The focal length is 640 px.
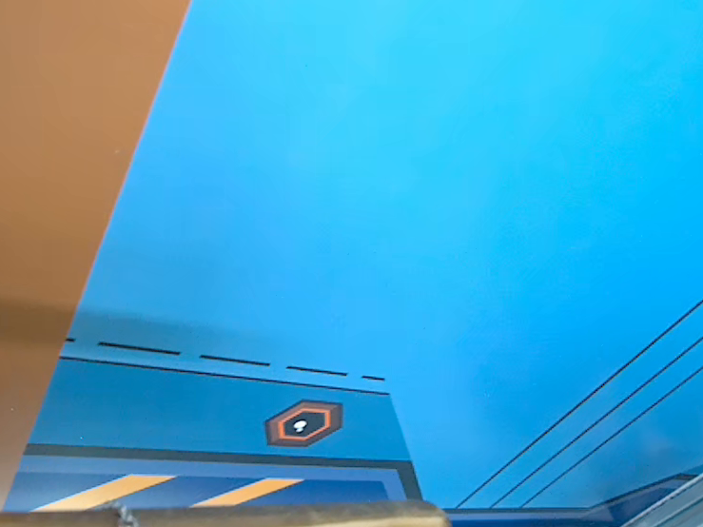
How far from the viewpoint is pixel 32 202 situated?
0.20 meters

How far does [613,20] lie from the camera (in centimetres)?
21.5

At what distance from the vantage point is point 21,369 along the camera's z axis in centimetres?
25.3

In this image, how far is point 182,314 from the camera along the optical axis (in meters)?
0.26

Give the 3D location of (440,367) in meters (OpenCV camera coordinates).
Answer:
(0.047, 0.053, 0.342)

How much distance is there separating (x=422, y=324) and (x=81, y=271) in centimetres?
15.7

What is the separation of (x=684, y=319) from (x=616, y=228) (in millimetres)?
117

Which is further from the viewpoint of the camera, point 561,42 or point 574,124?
point 574,124

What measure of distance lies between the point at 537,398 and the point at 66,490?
10.90 inches

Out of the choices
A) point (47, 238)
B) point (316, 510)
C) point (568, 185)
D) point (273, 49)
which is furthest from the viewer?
point (568, 185)

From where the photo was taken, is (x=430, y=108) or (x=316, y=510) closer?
(x=316, y=510)

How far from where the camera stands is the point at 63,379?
10.39 inches

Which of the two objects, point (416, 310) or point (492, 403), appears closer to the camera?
point (416, 310)

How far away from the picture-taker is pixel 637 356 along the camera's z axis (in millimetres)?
397

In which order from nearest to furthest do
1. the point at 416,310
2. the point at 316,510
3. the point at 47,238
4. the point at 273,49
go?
1. the point at 316,510
2. the point at 273,49
3. the point at 47,238
4. the point at 416,310

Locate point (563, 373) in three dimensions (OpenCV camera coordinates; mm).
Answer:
(126, 62, 387)

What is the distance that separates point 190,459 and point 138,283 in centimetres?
13.7

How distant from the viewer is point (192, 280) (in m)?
0.24

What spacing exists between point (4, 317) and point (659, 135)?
261 mm

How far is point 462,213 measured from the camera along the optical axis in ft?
0.85

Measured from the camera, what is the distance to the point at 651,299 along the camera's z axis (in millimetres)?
352

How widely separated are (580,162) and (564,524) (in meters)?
0.42

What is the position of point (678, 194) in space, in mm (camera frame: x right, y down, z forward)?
(145, -28, 292)
